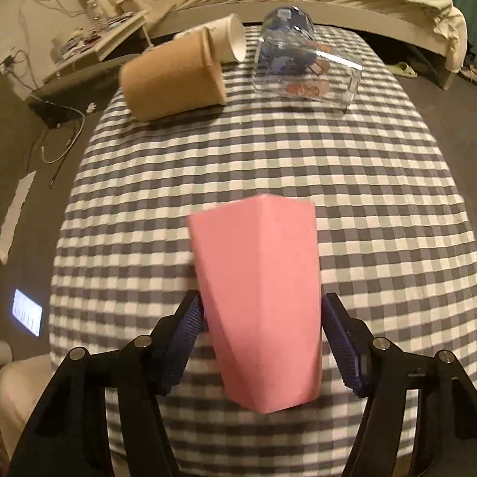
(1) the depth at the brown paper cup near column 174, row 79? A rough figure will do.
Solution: About 16 cm
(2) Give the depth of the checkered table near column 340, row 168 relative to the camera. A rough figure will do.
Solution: About 18 cm
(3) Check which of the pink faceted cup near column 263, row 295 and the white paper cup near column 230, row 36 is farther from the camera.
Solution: The white paper cup
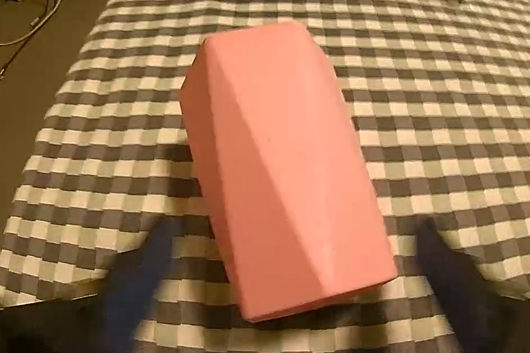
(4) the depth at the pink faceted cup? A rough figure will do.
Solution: About 10 cm
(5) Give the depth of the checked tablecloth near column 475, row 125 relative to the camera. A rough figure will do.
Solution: About 18 cm
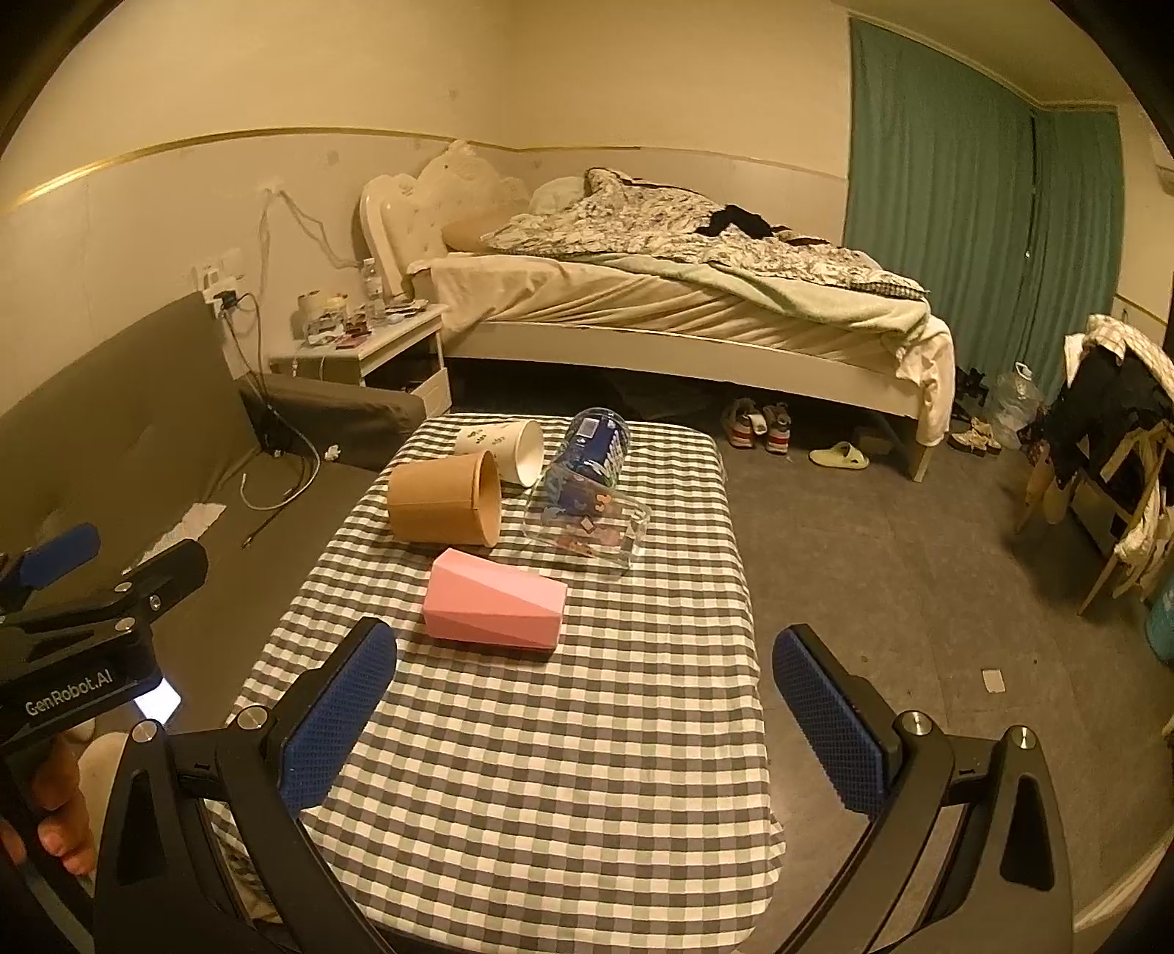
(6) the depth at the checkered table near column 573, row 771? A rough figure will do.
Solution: About 25 cm
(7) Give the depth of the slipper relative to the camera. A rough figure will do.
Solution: About 145 cm
